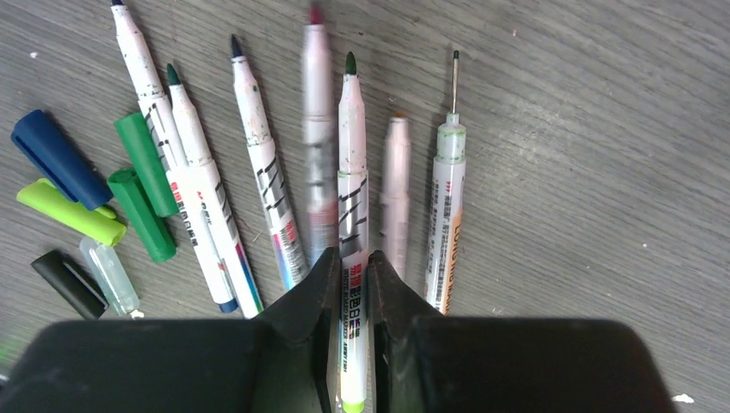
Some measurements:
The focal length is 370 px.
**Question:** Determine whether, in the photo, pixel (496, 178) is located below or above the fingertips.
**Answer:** above

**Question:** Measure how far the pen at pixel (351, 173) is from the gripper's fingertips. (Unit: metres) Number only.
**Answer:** 0.042

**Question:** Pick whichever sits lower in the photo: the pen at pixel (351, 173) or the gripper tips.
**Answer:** the gripper tips

